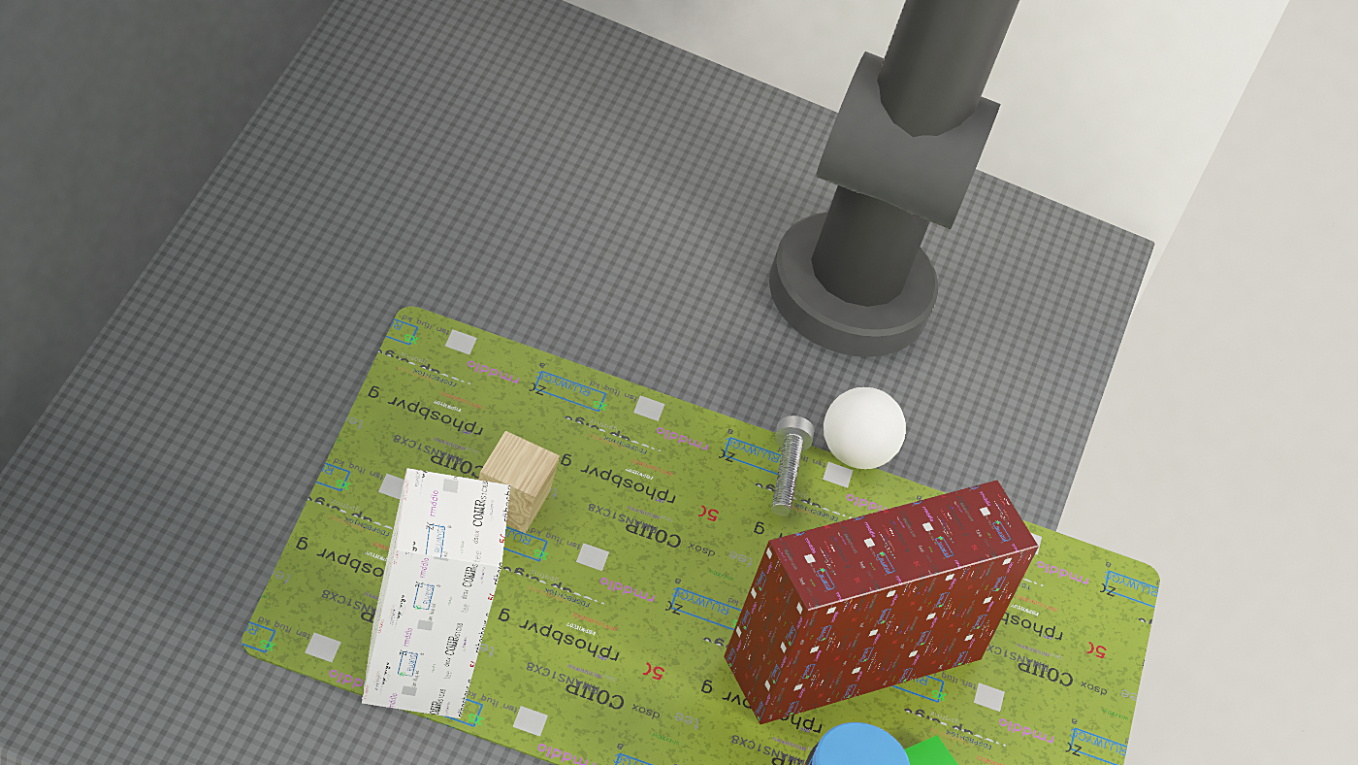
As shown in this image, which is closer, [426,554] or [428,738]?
[426,554]

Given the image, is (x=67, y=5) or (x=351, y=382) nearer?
(x=67, y=5)

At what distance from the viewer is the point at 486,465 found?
2.168m

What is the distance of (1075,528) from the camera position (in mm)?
3167

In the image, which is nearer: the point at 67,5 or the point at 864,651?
the point at 67,5

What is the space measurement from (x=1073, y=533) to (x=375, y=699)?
1.290 m

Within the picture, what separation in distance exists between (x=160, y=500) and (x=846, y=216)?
605mm

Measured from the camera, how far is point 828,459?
2305 mm

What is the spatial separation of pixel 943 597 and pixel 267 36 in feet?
2.477

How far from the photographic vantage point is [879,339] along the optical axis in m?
2.368

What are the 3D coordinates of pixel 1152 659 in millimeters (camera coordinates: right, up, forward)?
(517, -302, 3070)

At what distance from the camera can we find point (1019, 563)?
2101 mm

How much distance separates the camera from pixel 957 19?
215.5 centimetres

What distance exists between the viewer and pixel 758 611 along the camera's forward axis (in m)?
2.085

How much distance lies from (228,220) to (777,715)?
2.064 feet

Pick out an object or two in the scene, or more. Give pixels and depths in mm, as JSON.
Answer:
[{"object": "ball", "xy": [864, 427], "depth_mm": 2257}, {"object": "box", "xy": [436, 592], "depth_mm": 1954}]

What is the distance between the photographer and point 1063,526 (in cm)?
316.5

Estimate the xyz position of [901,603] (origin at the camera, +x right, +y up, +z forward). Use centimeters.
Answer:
(16.3, -16.2, 206.7)
